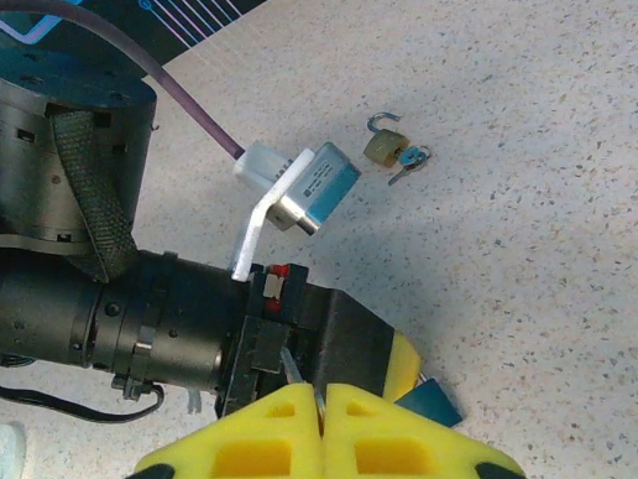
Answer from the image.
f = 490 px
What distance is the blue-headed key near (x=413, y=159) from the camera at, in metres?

It's 0.332 metres away.

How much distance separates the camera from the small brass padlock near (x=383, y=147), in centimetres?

Approximately 34.7 centimetres.

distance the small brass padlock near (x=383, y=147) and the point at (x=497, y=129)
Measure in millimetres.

Just about 78 millimetres.

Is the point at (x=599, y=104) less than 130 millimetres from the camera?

no

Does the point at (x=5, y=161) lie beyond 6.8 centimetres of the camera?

yes

